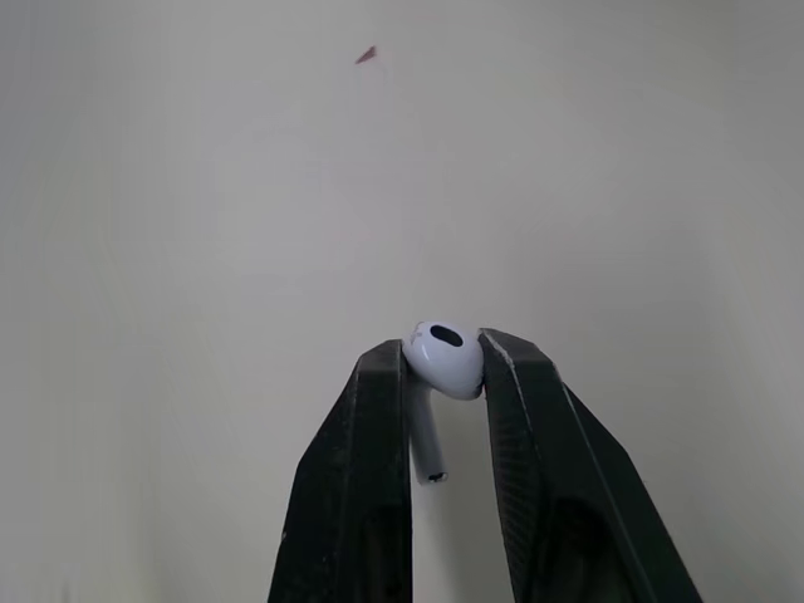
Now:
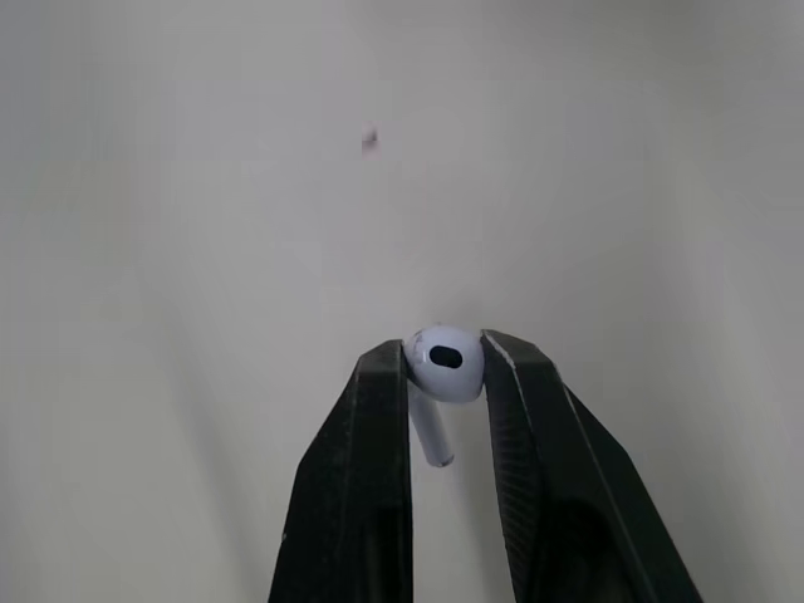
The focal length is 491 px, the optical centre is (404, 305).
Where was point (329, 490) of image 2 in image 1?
on the gripper
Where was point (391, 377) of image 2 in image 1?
on the gripper
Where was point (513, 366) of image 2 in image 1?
on the gripper
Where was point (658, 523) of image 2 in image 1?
on the gripper
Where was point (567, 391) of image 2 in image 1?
on the gripper
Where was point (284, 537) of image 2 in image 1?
on the gripper
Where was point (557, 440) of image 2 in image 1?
on the gripper
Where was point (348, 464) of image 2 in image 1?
on the gripper
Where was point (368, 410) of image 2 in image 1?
on the gripper
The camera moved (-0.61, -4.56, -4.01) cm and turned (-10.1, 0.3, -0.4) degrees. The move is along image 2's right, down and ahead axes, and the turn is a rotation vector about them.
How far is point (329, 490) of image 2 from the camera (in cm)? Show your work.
Same point in image 1: it moves with the camera, so can't triangulate
Depth: about 6.3 cm
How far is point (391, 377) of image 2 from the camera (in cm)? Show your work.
Same point in image 1: it moves with the camera, so can't triangulate
Depth: about 7.7 cm
